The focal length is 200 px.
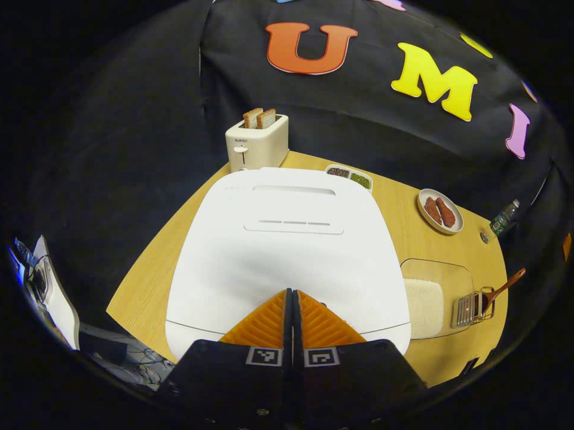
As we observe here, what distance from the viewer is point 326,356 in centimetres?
5.9

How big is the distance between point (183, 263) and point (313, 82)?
2.218ft

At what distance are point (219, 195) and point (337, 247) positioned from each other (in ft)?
0.490

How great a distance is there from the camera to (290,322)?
3.92 inches

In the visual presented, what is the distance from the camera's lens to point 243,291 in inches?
5.61

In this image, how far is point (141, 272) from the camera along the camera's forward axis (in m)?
0.296

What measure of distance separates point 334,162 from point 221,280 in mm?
568

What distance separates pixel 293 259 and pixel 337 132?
600 millimetres

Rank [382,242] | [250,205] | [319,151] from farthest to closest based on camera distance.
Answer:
[319,151] > [250,205] > [382,242]

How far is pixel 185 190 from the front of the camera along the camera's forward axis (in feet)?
2.514

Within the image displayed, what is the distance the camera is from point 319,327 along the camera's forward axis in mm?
92

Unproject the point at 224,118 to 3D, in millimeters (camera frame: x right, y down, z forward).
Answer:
(-265, -454, 671)

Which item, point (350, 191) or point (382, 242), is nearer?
point (382, 242)

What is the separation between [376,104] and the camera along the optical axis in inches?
19.01

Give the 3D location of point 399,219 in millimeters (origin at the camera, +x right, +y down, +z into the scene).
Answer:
(303, 13, 452)

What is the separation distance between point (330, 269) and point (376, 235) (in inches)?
2.75

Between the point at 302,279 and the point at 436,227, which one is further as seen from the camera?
the point at 436,227

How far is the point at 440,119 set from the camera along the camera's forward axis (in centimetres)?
41.4

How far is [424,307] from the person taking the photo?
0.264 meters

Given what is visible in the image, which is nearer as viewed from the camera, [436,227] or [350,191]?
[350,191]

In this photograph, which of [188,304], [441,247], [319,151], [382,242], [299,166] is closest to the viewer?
[188,304]

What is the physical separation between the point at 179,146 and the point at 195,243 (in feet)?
2.153

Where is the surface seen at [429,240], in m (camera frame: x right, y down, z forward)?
(0.374, 0.075, 0.400)
